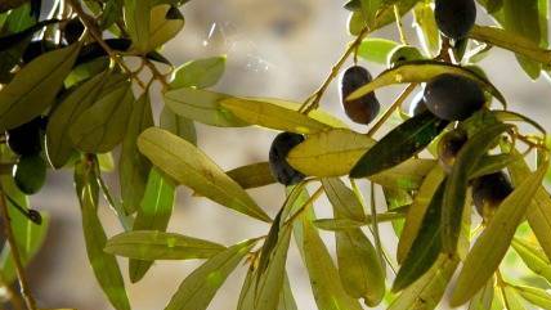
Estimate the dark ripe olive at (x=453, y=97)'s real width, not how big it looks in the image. About 0.6 inches
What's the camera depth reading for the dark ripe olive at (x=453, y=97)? About 21.2 inches
